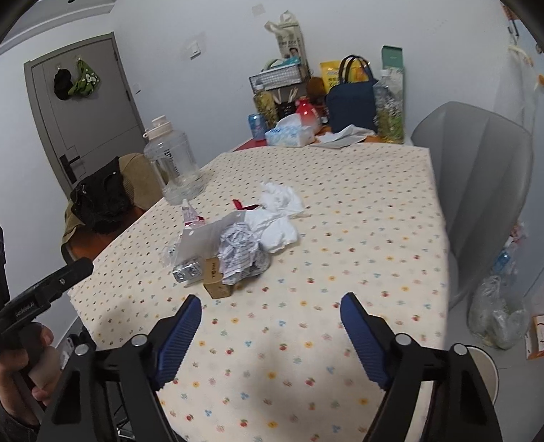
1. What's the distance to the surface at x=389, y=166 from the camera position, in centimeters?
45 centimeters
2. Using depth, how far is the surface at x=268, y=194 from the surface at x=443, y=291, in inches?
13 inches
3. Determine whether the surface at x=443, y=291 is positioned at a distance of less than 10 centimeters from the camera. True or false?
false
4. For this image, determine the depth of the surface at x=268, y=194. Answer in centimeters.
42 centimeters
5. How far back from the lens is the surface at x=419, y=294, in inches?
8 inches
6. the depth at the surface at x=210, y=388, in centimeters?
17 centimeters
